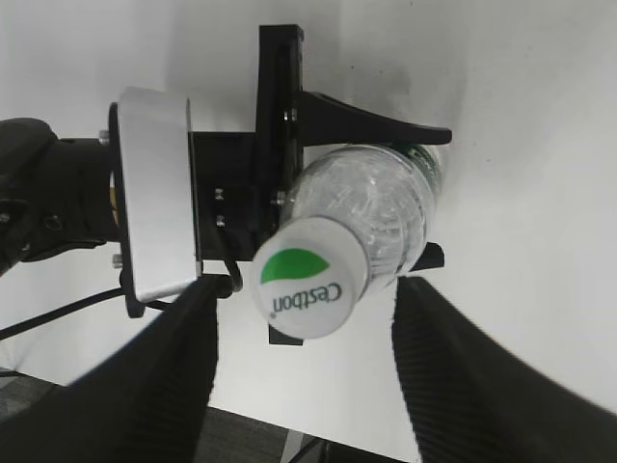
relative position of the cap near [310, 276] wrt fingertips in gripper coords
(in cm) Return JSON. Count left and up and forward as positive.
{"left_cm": -0.1, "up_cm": 0.8, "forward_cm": 0.4}
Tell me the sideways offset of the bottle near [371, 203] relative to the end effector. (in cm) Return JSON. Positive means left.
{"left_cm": -2.3}
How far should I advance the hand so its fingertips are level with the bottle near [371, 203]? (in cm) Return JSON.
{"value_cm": 4.8}
